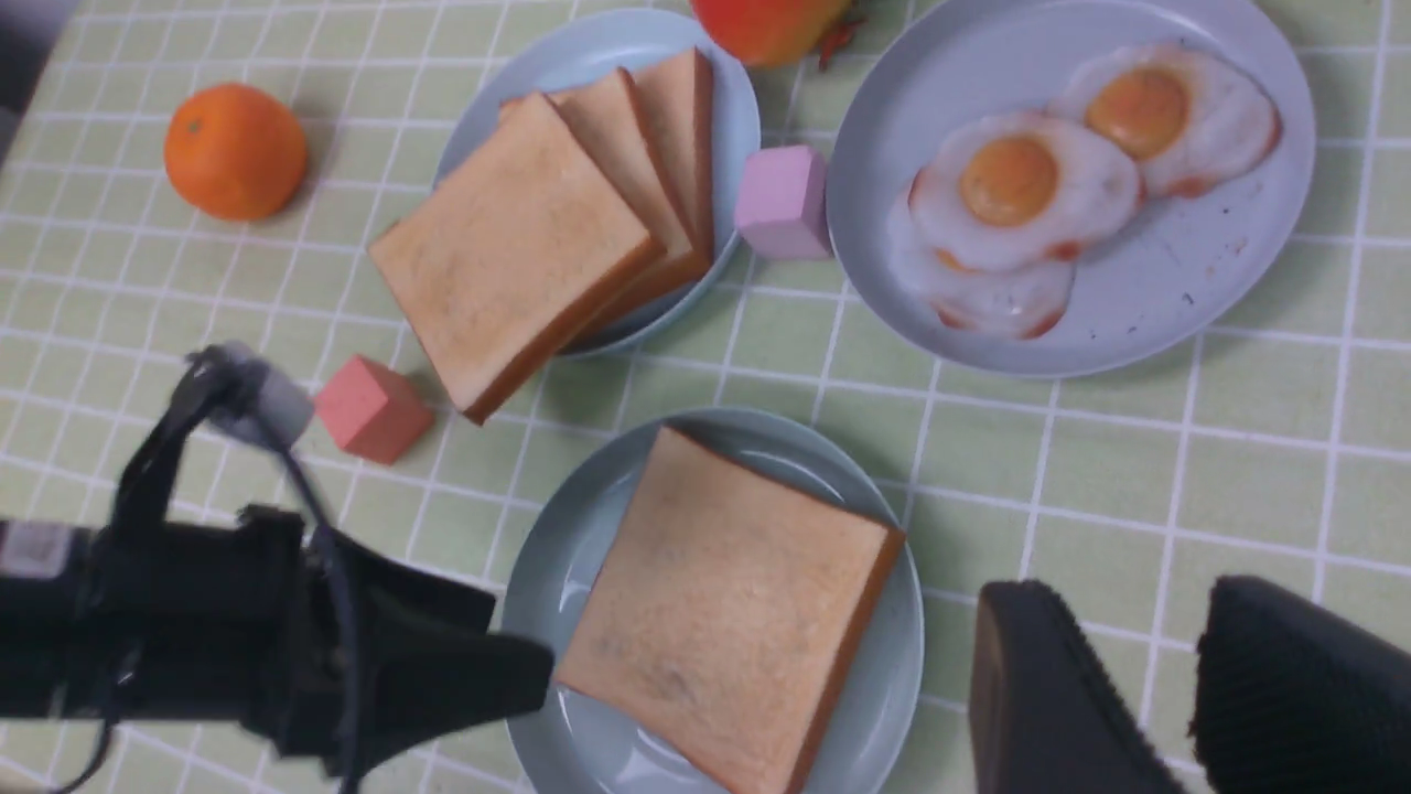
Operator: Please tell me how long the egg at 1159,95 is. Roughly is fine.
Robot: ~0.08 m
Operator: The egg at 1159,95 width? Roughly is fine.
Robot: ~0.05 m
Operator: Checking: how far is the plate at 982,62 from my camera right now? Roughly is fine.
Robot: ~0.45 m
